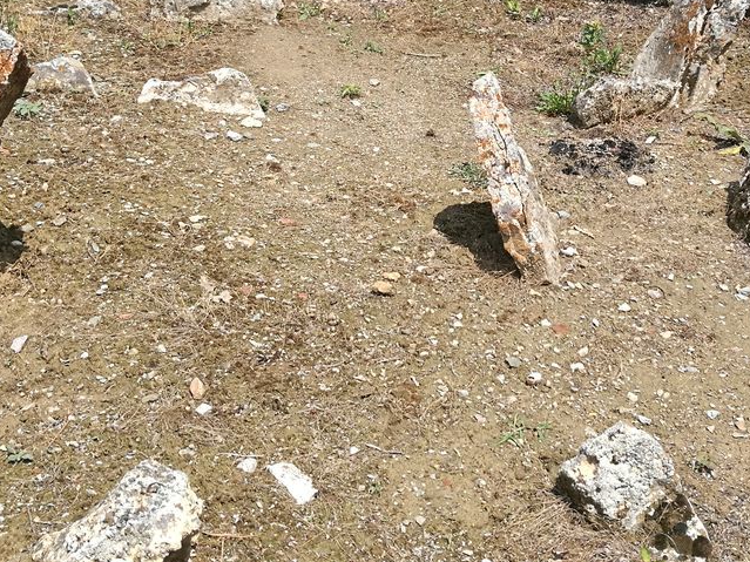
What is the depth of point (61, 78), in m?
5.871
